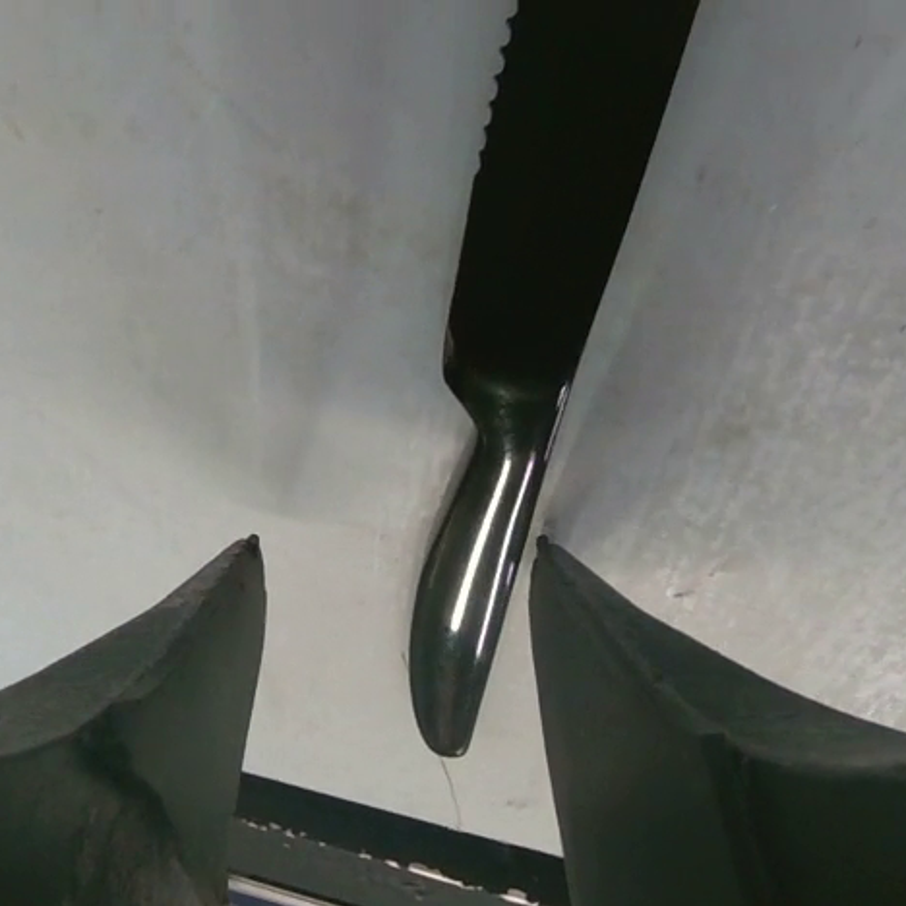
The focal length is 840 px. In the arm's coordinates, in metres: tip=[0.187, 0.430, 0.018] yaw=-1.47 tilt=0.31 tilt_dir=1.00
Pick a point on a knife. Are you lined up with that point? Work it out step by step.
Knife: pixel (589, 57)
Spot straight below the gripper: (406, 532)
Offset right in the image ≈ 0.022 m
Offset up in the image ≈ 0.084 m
Image right, in the arm's axes = (cos(yaw), sin(yaw)) = (cos(-1.47), sin(-1.47)) = (0.101, -0.995)
Image up, in the arm's axes = (-sin(yaw), cos(yaw)) = (0.995, 0.101)
Move = offset right × image right + offset up × image up = 0.022 × (0.101, -0.995) + 0.084 × (0.995, 0.101) = (0.086, -0.013) m
New position = tip + move = (0.187, 0.430) + (0.086, -0.013) = (0.273, 0.417) m
Length of the move = √(0.086² + (-0.013)²) = 0.087 m
Lined up (within 0.02 m)? 0.087 ≥ 0.02, so no
